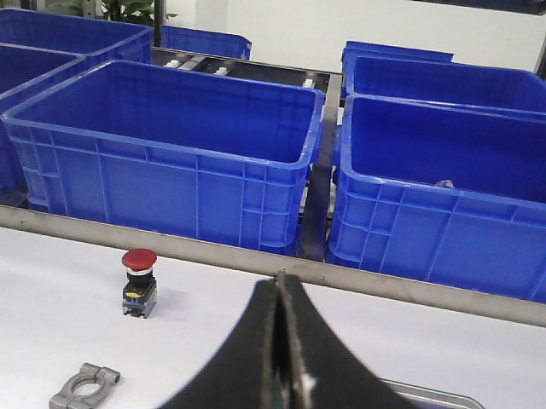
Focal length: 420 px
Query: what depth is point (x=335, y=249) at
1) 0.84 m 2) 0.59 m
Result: 2)
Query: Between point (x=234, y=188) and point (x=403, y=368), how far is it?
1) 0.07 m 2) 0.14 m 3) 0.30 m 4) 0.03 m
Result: 3)
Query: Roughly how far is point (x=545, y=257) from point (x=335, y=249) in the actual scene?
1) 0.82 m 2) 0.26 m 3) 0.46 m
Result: 2)
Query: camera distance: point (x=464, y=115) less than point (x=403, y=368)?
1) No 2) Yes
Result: 1)
